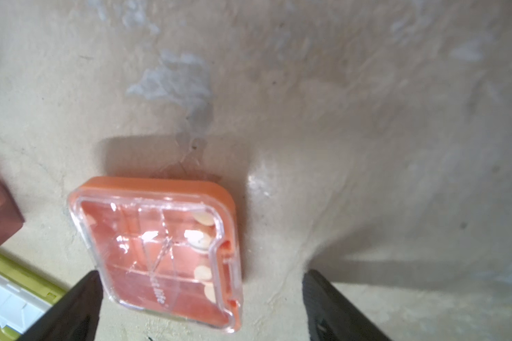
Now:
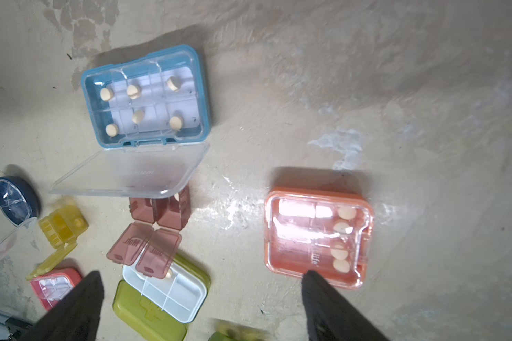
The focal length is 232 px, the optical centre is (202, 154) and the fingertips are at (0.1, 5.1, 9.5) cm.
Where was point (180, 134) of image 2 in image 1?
out of view
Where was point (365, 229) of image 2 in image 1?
[224, 245]
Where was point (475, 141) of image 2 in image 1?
[414, 50]
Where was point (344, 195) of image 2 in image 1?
[187, 187]
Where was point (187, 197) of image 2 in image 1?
[6, 198]
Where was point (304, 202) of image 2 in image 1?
[124, 205]
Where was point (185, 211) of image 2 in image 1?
out of view
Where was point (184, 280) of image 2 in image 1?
[38, 311]
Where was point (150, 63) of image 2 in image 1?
out of view
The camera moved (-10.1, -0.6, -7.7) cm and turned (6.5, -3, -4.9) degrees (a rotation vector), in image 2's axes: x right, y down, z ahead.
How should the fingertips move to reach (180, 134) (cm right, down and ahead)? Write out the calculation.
Same point in image 1: out of view, so can't triangulate
Depth ~ 19.1 cm
Right of the camera = (x - centre x) * depth / focal length = (180 - 202) * 19.1 / 232 = -1.8 cm
Down from the camera = (y - centre y) * depth / focal length = (134 - 154) * 19.1 / 232 = -1.6 cm
Offset = (right, down, depth) - fingertips = (-1.8, -1.6, 19.1) - (0.1, 5.1, 9.5) = (-1.9, -6.7, 9.6) cm
Would closing now pinch that exact spot? no
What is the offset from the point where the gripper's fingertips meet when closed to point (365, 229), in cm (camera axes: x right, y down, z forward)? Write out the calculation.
Same point in image 1: (224, 245)
Lens distortion: small
Corrected for the turn = (224, 245) rotated by (-6.5, 3, 4.9) degrees = (228, 280)
Disparity in x = 228 - 365 = -137 px
Pixels from centre = 228 - 202 = 26 px
Depth = (focal length * move right - pixels from centre * move ahead) / disparity = (232 * (-10.1) - 26 * (-7.7)) / (-137) = (-2343.2 - (-200.2)) / (-137) = -2143 / (-137) = 15.6 cm
Right of the camera ~ 11.0 cm
Down from the camera ~ 4.7 cm
Offset = (right, down, depth) - fingertips = (11.0, 4.7, 15.6) - (0.1, 5.1, 9.5) = (10.9, -0.4, 6.1) cm
Would closing now pinch that exact spot? no
